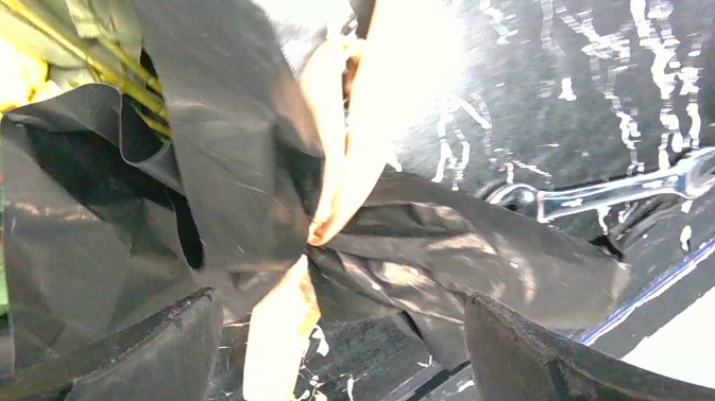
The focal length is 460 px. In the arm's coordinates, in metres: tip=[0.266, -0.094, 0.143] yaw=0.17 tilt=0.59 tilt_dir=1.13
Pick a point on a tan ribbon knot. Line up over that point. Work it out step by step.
Tan ribbon knot: at (316, 233)
Where the gripper would land: (298, 239)
Offset right in the image ≈ 0.014 m
Offset up in the image ≈ -0.008 m
Image right, in the arm's axes = (cos(yaw), sin(yaw)) = (cos(0.17), sin(0.17)) = (0.986, 0.169)
Image up, in the arm's axes = (-sin(yaw), cos(yaw)) = (-0.169, 0.986)
Move = offset right · image right + offset up · image up = 0.014 · (0.986, 0.169) + (-0.008) · (-0.169, 0.986) = (0.015, -0.006) m
Target = tip + move = (0.266, -0.094) + (0.015, -0.006) = (0.281, -0.100) m
Distance to move = √(0.015² + (-0.006)²) = 0.016 m
Lined up before moving (within 0.02 m)? 0.016 < 0.02, so yes
